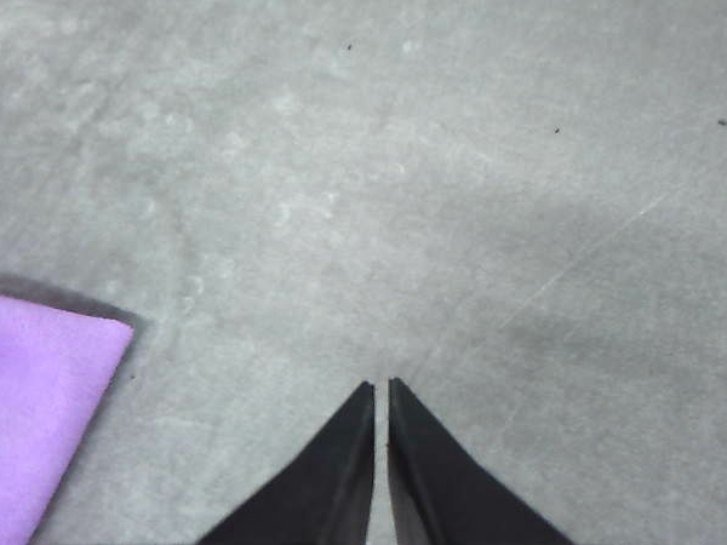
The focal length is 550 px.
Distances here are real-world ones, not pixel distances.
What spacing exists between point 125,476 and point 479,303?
0.645 ft

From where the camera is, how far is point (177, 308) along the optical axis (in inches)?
12.12

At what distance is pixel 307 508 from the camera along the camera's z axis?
75 mm

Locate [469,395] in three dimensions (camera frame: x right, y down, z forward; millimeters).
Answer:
(51, 60, 264)

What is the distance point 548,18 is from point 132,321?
30.9cm

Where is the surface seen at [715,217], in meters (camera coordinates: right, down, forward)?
(0.181, -0.028, 0.277)

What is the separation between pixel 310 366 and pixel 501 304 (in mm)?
103

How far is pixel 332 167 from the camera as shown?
32.6 centimetres

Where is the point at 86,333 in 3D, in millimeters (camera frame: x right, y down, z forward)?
(-139, 31, 282)

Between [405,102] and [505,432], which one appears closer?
[505,432]

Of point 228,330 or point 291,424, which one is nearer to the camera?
point 291,424

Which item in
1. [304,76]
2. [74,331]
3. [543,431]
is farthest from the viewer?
[304,76]

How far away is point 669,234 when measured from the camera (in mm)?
278

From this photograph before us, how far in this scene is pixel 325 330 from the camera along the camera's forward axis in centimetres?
28.9

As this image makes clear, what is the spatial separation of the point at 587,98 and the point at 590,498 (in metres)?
0.216

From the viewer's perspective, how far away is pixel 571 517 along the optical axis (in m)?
0.238

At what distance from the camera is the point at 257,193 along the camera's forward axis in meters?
0.328

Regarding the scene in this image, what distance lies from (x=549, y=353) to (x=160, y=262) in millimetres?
219

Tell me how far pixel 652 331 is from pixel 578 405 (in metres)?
0.052

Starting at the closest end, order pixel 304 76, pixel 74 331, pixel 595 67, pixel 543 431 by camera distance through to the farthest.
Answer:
pixel 543 431, pixel 74 331, pixel 595 67, pixel 304 76

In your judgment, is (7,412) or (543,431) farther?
(7,412)

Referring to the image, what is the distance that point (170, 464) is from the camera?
276 millimetres

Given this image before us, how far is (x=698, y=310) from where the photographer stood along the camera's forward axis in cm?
26.2
